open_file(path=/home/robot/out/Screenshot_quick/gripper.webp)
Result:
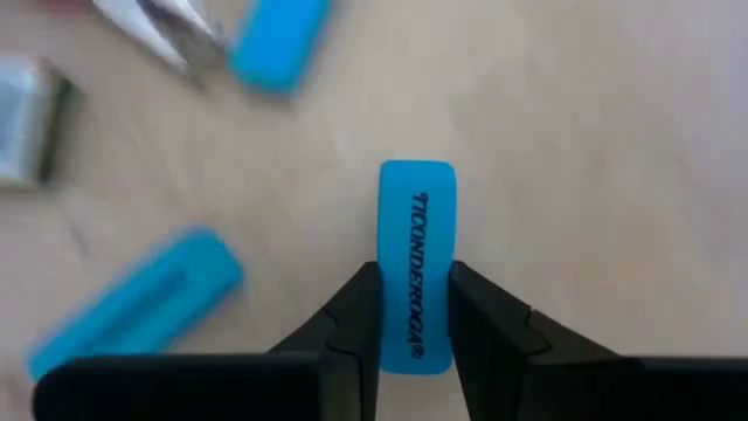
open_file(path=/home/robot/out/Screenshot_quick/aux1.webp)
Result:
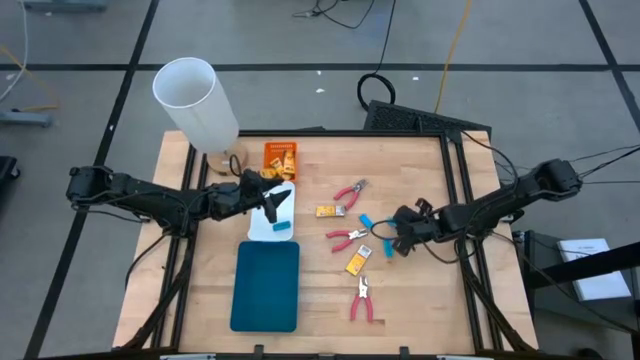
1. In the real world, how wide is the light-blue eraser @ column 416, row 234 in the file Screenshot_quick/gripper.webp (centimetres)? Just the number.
1.9
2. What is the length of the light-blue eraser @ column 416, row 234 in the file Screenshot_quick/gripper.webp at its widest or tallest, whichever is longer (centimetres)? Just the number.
5.6
